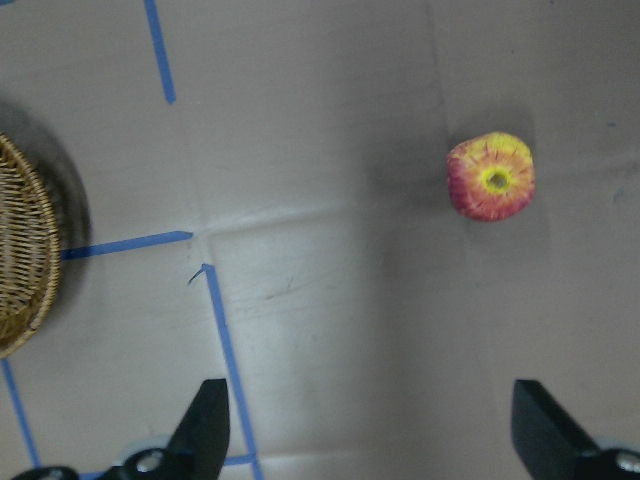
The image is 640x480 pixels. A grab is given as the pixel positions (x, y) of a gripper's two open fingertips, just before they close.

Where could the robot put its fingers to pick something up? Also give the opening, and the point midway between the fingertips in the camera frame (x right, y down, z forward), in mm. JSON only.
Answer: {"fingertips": [[467, 230], [500, 121]], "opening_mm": 86, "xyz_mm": [120, -48, 361]}

